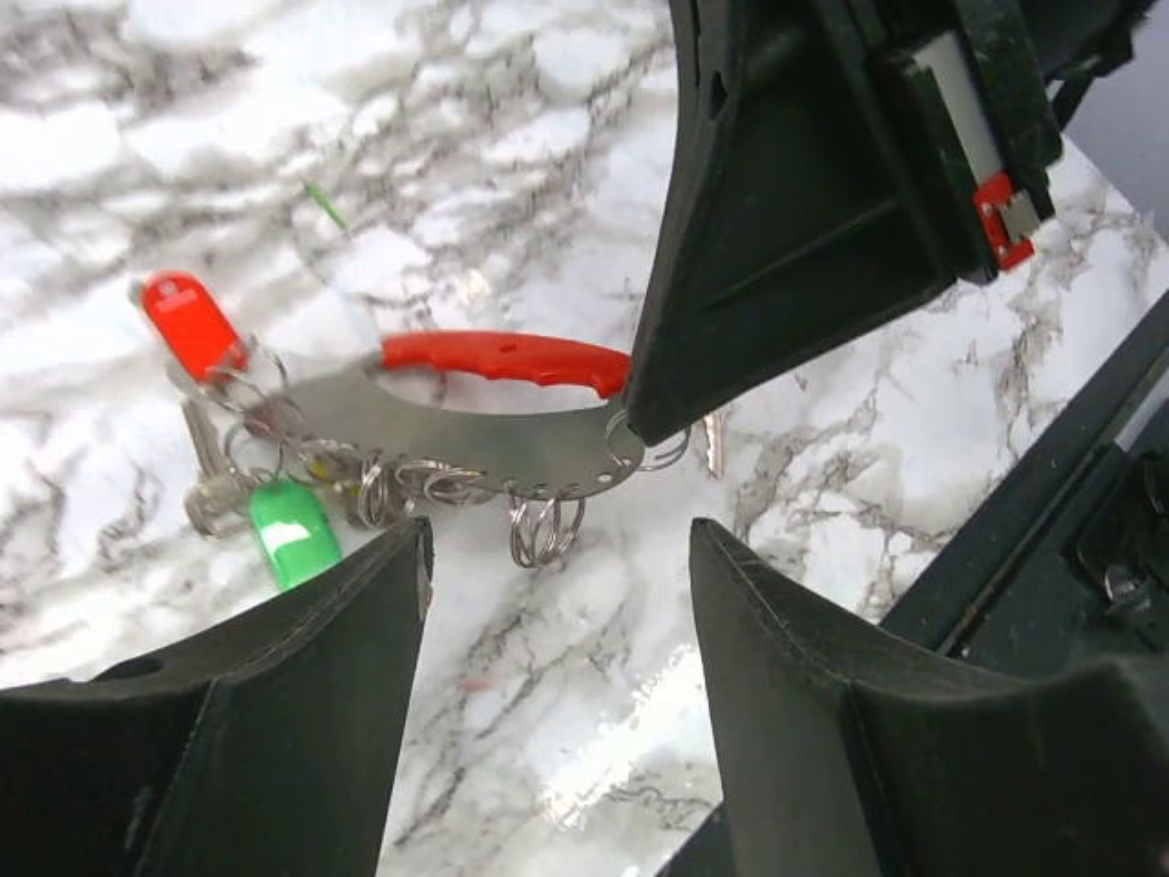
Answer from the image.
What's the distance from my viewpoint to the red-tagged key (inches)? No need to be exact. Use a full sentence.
Along the camera's viewing axis, the red-tagged key is 10 inches out.

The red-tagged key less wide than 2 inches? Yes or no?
yes

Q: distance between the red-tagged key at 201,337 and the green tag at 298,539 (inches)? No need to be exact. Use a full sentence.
The real-world distance between the red-tagged key at 201,337 and the green tag at 298,539 is approximately 3 inches.

